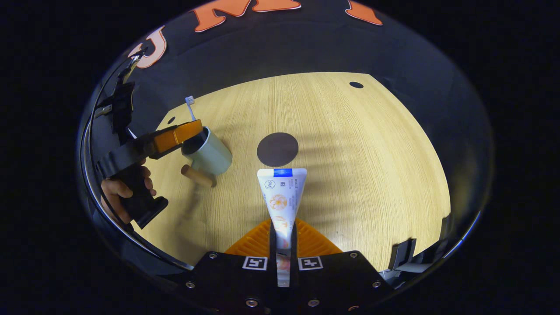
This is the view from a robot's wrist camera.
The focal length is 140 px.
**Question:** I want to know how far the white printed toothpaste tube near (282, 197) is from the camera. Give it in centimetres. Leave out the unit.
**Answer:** 12.1

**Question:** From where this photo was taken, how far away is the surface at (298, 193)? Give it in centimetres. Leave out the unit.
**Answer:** 12.1

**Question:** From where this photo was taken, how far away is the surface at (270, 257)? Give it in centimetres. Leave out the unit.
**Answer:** 7.7

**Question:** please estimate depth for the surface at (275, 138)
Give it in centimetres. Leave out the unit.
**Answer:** 30.3

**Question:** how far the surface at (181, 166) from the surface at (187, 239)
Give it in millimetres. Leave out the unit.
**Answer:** 220

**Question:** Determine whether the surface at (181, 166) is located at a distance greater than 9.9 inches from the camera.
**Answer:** Yep.

